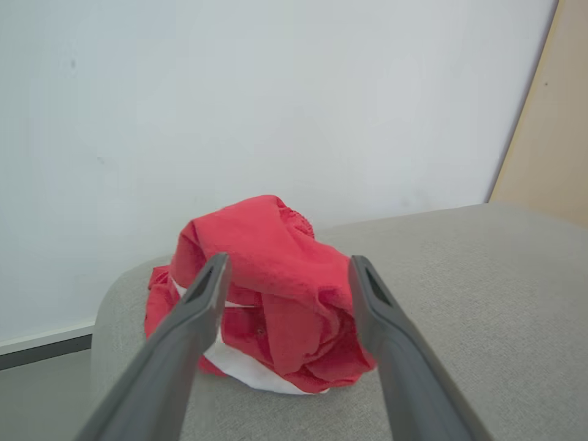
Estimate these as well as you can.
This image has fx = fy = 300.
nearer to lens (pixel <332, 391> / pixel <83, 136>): pixel <332, 391>
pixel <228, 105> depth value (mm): 619
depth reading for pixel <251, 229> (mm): 178
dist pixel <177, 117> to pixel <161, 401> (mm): 607
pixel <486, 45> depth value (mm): 888
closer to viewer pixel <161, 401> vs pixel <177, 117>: pixel <161, 401>
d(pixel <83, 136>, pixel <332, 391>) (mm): 569
